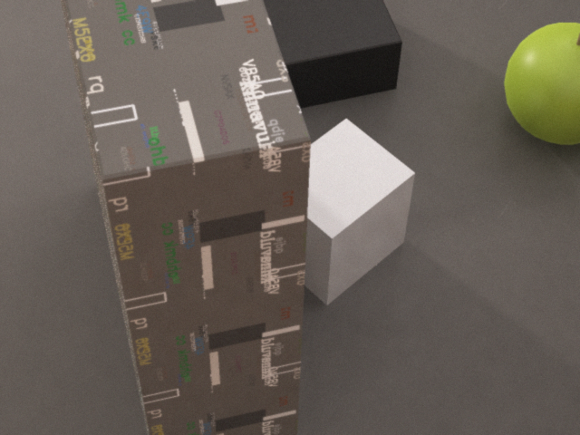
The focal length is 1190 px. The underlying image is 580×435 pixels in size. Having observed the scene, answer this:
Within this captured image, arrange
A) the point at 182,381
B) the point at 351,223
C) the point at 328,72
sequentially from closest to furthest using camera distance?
1. the point at 182,381
2. the point at 351,223
3. the point at 328,72

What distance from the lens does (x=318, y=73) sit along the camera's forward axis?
0.68 m

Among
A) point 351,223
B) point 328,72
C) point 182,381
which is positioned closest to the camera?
point 182,381

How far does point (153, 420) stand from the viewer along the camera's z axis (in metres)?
0.43

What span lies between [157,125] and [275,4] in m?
0.38

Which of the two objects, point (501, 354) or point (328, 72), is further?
point (328, 72)

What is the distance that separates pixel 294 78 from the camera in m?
0.67

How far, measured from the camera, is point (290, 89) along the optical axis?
0.33m

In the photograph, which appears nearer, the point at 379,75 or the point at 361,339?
the point at 361,339

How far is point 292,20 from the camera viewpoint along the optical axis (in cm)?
68.2

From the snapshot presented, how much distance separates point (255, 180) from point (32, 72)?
411 mm

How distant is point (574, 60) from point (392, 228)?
5.31 inches

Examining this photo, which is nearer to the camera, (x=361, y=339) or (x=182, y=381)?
(x=182, y=381)

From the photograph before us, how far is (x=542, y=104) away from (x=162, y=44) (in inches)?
13.68

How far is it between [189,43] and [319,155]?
0.852 feet

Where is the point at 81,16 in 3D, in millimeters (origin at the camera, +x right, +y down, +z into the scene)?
(-61, -59, 349)

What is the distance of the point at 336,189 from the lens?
58.7 centimetres

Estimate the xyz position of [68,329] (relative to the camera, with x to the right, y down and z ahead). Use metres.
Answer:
(-0.113, 0.057, 0.609)

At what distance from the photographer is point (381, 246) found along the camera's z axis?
24.58 inches

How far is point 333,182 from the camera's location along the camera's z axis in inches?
23.21

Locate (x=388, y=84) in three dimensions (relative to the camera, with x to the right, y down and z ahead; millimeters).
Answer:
(58, -78, 701)

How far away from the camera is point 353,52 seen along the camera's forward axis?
670 millimetres

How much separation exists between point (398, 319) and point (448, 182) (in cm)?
9.5
